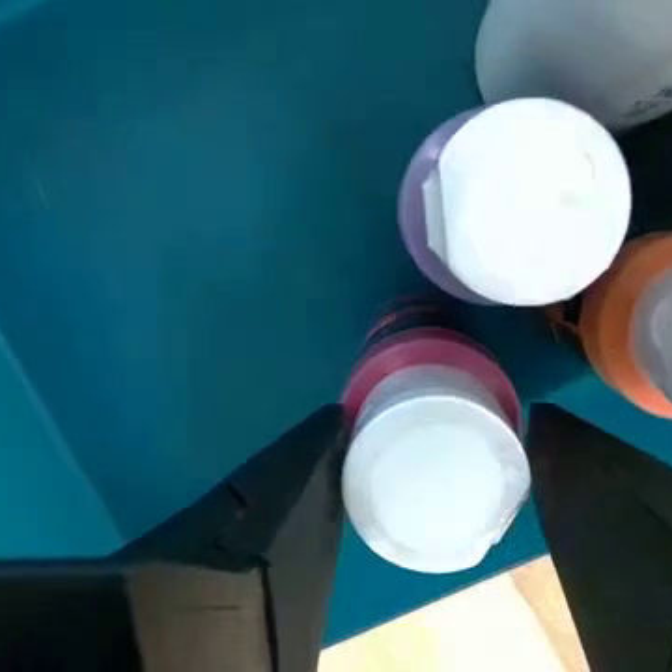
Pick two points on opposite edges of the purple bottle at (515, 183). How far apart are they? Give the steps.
True span ≈ 2.6 cm
Edge pixels: (515, 99), (515, 305)
Span in the image = 305 − 99 = 206 px
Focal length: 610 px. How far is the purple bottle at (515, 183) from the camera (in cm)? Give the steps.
Distance = focal length × true span / span in the image = 610 × 2.6 / 206 = 7.7 cm
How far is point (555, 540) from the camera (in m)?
0.094
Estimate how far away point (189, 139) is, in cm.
17.4
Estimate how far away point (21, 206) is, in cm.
17.8
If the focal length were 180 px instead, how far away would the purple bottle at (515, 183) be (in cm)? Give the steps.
Distance = focal length × true span / span in the image = 180 × 2.6 / 206 = 2.3 cm
